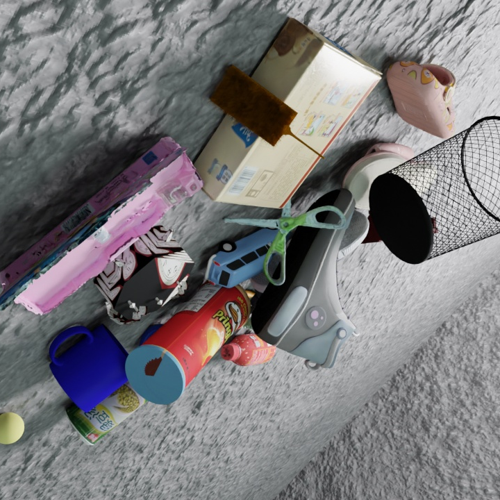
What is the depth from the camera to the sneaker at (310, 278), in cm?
95.3
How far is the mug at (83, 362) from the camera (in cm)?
81.8
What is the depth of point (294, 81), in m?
0.71
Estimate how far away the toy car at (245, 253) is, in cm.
92.7
